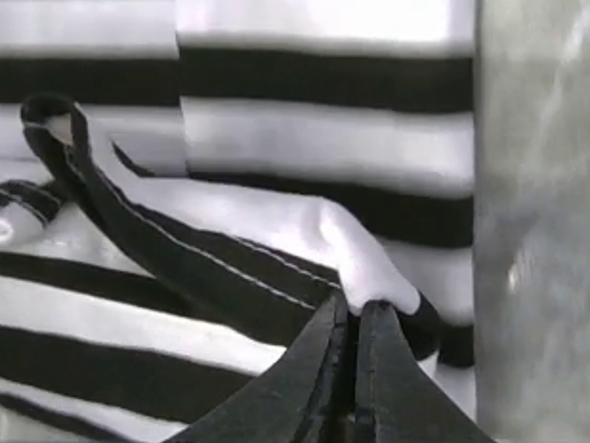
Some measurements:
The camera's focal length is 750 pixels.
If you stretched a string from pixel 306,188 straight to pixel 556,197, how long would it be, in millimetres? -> approximately 77mm
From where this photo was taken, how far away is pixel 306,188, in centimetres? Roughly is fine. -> approximately 24cm
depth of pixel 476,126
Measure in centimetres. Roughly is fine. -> approximately 21cm
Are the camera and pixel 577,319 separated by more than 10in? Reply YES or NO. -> NO
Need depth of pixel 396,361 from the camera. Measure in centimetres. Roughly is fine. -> approximately 11cm
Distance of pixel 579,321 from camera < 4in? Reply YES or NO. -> NO
